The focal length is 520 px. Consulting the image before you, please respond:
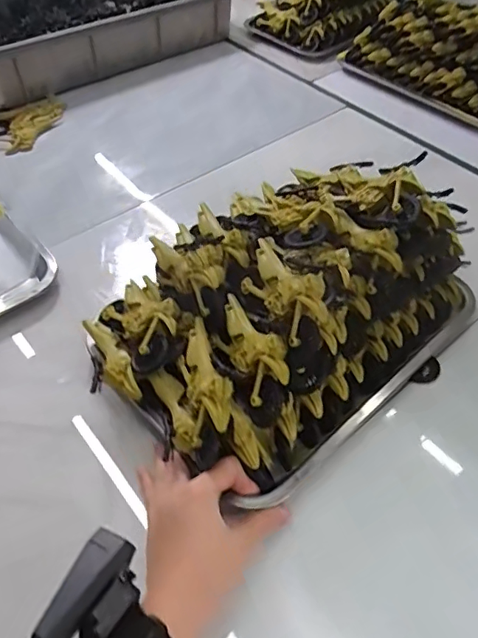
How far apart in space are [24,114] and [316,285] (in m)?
0.589

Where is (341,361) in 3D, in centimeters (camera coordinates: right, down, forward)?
(8.7, 3.5, 44.6)

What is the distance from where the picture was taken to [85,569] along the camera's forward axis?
33.4cm

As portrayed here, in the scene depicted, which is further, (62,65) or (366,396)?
(62,65)

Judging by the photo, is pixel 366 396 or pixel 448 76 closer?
pixel 366 396

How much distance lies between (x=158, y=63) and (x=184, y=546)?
826mm

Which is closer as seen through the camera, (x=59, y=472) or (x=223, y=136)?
(x=59, y=472)

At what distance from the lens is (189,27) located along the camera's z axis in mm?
908

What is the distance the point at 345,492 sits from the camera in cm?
45.7

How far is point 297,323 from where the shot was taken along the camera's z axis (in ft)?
1.319

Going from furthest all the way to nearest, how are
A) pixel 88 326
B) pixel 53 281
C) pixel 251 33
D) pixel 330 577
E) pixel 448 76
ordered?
pixel 251 33 → pixel 448 76 → pixel 53 281 → pixel 88 326 → pixel 330 577

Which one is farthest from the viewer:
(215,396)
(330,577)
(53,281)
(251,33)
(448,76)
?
(251,33)

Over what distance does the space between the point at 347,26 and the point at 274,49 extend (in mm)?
148

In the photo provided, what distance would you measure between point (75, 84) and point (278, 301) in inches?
25.15

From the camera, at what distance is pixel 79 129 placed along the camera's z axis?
75.9cm

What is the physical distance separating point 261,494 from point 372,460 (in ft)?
0.350

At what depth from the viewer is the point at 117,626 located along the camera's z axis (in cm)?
32.0

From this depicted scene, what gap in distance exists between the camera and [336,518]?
1.485ft

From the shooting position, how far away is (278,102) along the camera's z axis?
845 millimetres

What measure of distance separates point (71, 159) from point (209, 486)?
0.513 metres

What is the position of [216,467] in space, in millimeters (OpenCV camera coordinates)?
(-16, 109, 400)

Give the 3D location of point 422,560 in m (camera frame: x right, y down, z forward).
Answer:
(0.149, 0.194, 0.436)

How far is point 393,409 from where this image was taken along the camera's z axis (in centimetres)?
47.9
